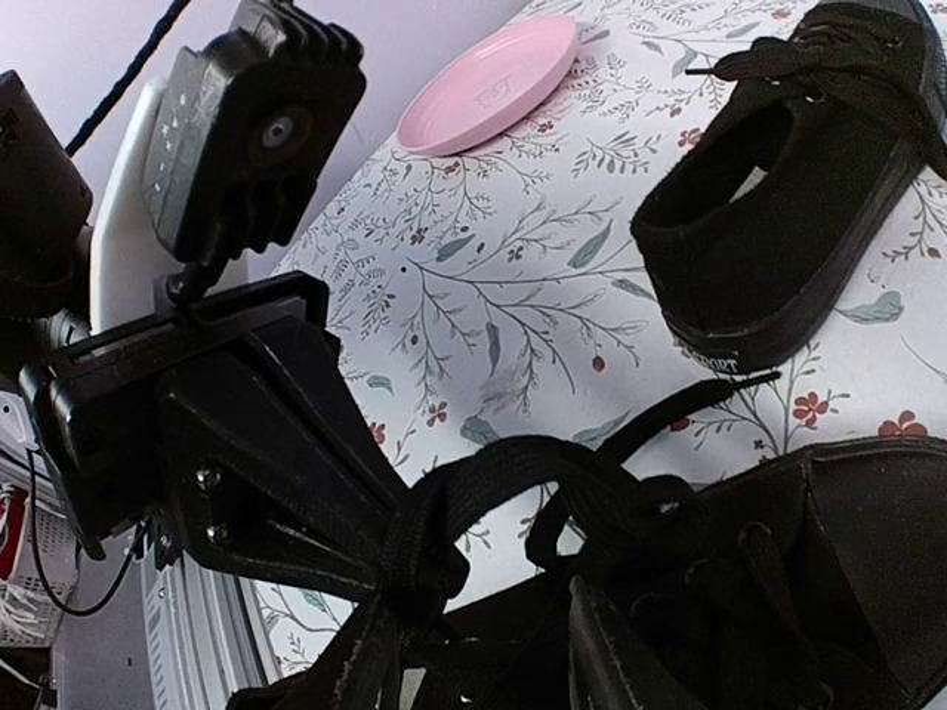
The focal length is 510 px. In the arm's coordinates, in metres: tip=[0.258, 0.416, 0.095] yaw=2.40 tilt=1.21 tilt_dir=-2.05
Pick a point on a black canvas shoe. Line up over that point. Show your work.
Black canvas shoe: at (755, 232)
Where the gripper would land: (628, 635)
Offset right in the image: about 0.085 m
Offset up in the image: about 0.097 m
Image right, in the arm's axes = (cos(yaw), sin(yaw)) = (cos(2.40), sin(2.40)) = (-0.737, 0.675)
Image up, in the arm's axes = (-sin(yaw), cos(yaw)) = (-0.675, -0.737)
Move = offset right * image right + offset up * image up = 0.085 * (-0.737, 0.675) + 0.097 * (-0.675, -0.737) = (-0.128, -0.014) m
Target = tip + move = (0.258, 0.416) + (-0.128, -0.014) = (0.130, 0.402) m
Length of the move = sqrt((-0.128)^2 + (-0.014)^2) = 0.129 m
Already lined up (within 0.02 m)? 0.129 >= 0.02, so no
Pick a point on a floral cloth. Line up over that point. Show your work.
Floral cloth: at (494, 309)
Where the gripper would land: (628, 635)
Offset right in the image: about -0.044 m
Offset up in the image: about 0.174 m
Image right, in the arm's axes = (cos(yaw), sin(yaw)) = (cos(2.40), sin(2.40)) = (-0.737, 0.675)
Image up, in the arm's axes = (-sin(yaw), cos(yaw)) = (-0.675, -0.737)
Move = offset right * image right + offset up * image up = -0.044 * (-0.737, 0.675) + 0.174 * (-0.675, -0.737) = (-0.085, -0.158) m
Target = tip + move = (0.258, 0.416) + (-0.085, -0.158) = (0.173, 0.258) m
Length of the move = sqrt((-0.085)^2 + (-0.158)^2) = 0.179 m
Already lined up (within 0.02 m)? 0.179 >= 0.02, so no
